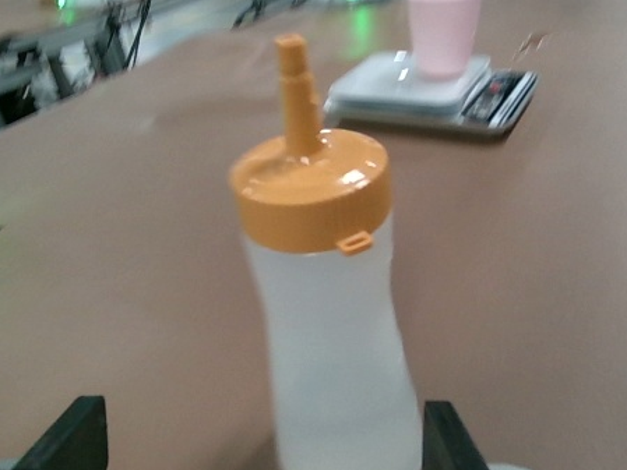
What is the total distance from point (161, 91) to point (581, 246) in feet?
2.012

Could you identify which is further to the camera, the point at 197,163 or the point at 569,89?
the point at 569,89

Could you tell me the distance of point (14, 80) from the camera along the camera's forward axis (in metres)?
1.344

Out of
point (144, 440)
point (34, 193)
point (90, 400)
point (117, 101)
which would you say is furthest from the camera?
point (117, 101)

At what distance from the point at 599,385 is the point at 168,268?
0.958ft

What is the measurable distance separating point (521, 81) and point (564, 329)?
0.354m

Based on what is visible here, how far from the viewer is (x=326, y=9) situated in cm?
109.4

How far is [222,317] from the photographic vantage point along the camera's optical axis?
1.170ft

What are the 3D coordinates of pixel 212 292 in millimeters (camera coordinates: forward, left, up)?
(380, 71, -40)

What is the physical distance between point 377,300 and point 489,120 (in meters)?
0.366

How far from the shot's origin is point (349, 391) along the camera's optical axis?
211mm

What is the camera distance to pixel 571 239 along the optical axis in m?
0.378

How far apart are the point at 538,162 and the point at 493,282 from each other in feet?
0.566

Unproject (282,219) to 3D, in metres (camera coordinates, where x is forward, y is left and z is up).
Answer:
(0.163, 0.009, 0.005)

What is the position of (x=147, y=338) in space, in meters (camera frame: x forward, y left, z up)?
(0.349, 0.107, -0.066)

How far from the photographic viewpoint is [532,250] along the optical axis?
373 millimetres

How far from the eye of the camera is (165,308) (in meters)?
0.371

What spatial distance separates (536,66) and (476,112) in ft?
0.669

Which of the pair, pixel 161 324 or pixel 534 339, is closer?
pixel 534 339

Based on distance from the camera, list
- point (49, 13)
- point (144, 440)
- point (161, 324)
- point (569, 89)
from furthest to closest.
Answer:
point (49, 13), point (569, 89), point (161, 324), point (144, 440)

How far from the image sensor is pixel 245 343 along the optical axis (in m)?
0.335

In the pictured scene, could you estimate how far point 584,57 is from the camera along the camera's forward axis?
67.0 centimetres
